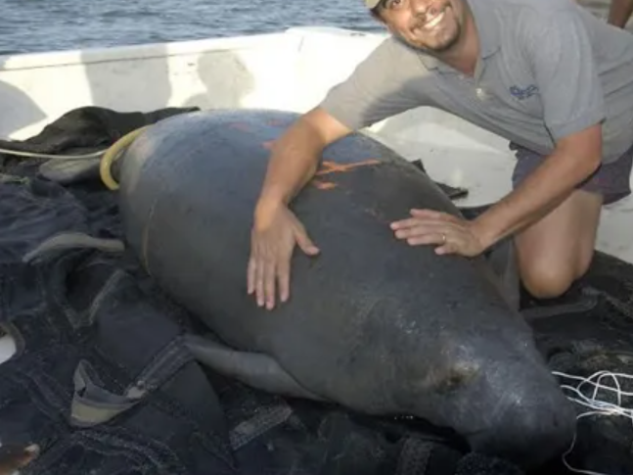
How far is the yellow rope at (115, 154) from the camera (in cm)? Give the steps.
Endpoints: (142, 126), (111, 190)
Actual size ≈ 35.1 cm
Size in the image = √((142 − 111)² + (190 − 126)²) = 71 px
Focal length ≈ 950 px
Depth = focal length × actual size ÷ size in the image = 950 × 35.1 ÷ 71 = 469.6 cm
